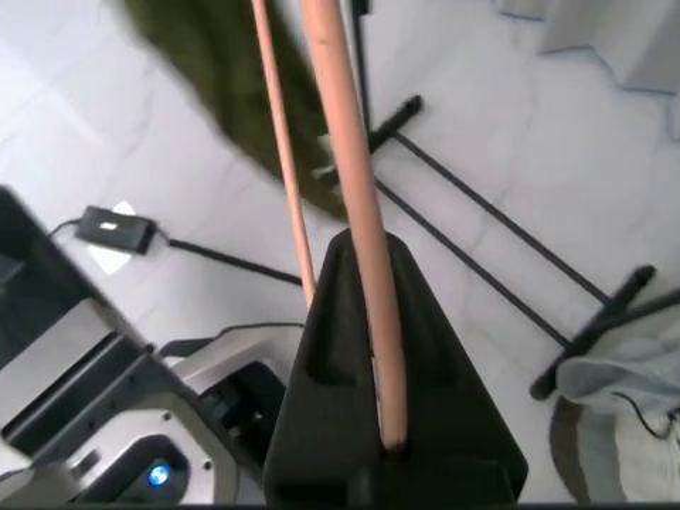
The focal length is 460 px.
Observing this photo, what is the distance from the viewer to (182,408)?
1.431ft

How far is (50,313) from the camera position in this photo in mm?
461

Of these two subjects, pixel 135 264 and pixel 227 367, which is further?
pixel 135 264

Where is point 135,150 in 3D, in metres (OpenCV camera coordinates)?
(-0.626, -0.318, 1.362)

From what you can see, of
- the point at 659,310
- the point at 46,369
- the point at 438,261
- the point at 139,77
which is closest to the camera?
the point at 46,369

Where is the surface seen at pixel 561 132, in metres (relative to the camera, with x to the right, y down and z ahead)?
(0.598, -0.333, 1.249)

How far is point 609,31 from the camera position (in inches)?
47.74

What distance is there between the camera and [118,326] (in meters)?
0.467

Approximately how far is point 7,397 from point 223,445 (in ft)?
0.715

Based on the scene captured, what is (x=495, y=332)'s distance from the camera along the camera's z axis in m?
1.093

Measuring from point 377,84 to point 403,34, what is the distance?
0.196 metres

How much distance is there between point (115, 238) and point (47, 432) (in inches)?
34.94

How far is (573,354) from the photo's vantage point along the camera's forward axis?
1.042 metres

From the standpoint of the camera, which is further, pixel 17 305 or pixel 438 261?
pixel 438 261

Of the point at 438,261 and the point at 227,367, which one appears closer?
the point at 227,367

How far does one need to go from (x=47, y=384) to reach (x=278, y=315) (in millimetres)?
732

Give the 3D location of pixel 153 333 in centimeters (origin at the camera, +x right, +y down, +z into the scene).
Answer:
(-48.7, 20.4, 116.8)

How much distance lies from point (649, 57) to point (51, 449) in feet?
4.711

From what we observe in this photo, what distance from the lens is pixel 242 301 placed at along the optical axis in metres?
1.179

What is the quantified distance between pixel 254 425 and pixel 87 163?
3.285 ft

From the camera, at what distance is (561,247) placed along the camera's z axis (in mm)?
1145

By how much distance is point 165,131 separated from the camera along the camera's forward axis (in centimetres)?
137.6

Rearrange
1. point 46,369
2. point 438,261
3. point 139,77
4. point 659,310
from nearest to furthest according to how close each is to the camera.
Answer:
point 46,369, point 659,310, point 438,261, point 139,77
